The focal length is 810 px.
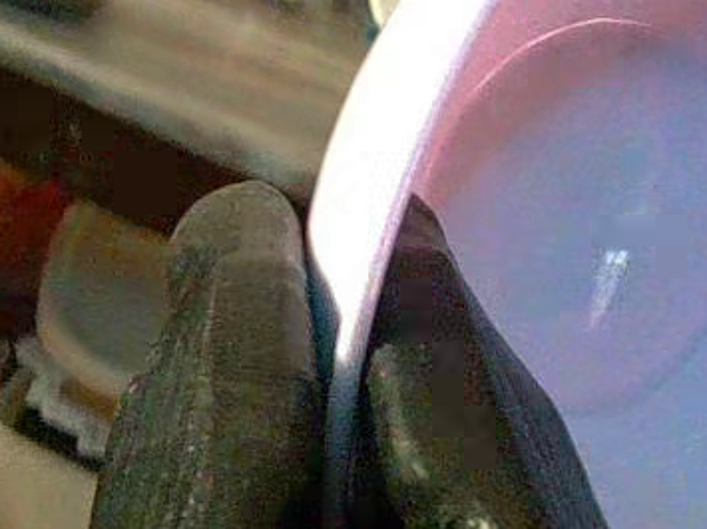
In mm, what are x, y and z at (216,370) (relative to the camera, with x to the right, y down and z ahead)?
(-11, 8, 62)

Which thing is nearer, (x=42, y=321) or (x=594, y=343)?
(x=594, y=343)

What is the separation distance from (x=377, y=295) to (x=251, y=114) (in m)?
0.426

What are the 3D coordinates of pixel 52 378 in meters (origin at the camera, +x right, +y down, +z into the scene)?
(-0.318, 0.122, 0.830)

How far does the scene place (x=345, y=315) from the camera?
0.069 metres

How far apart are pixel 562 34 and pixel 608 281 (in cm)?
4.3

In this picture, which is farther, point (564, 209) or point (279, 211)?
point (564, 209)

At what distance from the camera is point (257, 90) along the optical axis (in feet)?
1.725

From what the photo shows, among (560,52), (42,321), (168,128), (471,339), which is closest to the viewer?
(471,339)

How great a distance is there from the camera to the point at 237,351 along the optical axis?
6.4 centimetres

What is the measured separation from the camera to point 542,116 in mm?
123

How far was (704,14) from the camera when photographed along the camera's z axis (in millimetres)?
126

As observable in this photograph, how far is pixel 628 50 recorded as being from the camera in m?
0.126

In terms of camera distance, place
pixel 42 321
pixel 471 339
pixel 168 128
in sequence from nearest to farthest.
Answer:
pixel 471 339 < pixel 168 128 < pixel 42 321

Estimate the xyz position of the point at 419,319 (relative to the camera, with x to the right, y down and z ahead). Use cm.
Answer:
(0.5, 0.4, 6.9)

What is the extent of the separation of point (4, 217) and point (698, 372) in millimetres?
948

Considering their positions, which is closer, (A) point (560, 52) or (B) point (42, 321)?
(A) point (560, 52)

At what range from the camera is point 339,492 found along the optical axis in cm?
7.0

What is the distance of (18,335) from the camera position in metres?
1.006

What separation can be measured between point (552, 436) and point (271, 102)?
1.542ft

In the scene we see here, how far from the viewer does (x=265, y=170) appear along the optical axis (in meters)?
0.437

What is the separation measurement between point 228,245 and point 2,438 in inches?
33.53
